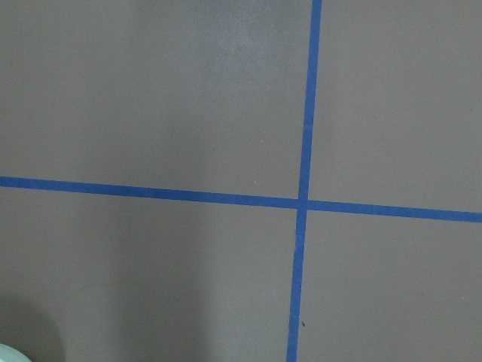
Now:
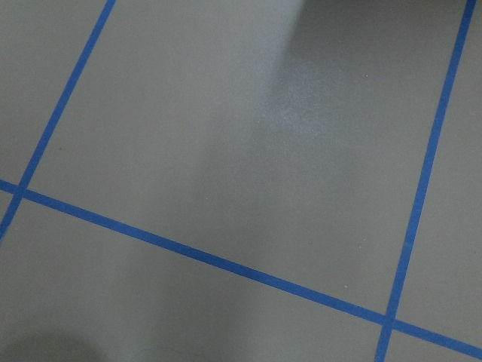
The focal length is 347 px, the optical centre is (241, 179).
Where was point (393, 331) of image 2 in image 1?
[308, 211]
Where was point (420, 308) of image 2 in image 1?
[330, 184]
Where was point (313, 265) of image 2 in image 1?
[220, 170]
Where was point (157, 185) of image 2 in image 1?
[44, 130]
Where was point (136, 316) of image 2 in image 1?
[60, 261]
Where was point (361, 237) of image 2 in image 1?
[261, 132]
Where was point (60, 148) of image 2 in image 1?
out of view
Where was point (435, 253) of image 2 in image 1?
[335, 128]
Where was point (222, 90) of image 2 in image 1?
[86, 14]
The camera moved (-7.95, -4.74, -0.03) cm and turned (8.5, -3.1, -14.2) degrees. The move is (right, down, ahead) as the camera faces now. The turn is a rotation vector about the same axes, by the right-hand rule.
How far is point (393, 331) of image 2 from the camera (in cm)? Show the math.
In image 1: (308, 211)
Lens distortion: small
Without the rotation = (308, 211) rotated by (-8.5, 3.1, 14.2) degrees = (313, 283)
Parallax in x = 313 - 393 = -80 px
Pixels from centre = 313 - 241 = 72 px
Depth = (focal length * move right - pixels from centre * move ahead) / parallax = (347 * (-7.95) - 72 * (-0.03)) / (-80) = (-2758.65 - (-2.16)) / (-80) = -2756.49 / (-80) = 34.5 cm
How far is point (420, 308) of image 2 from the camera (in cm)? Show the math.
In image 1: (330, 184)
Lens distortion: small
Without the rotation = (330, 184) rotated by (-8.5, 3.1, 14.2) degrees = (341, 261)
Parallax in x = 341 - 420 = -79 px
Pixels from centre = 341 - 241 = 100 px
Depth = (focal length * move right - pixels from centre * move ahead) / parallax = (347 * (-7.95) - 100 * (-0.03)) / (-79) = (-2758.65 - (-3)) / (-79) = -2755.65 / (-79) = 34.9 cm
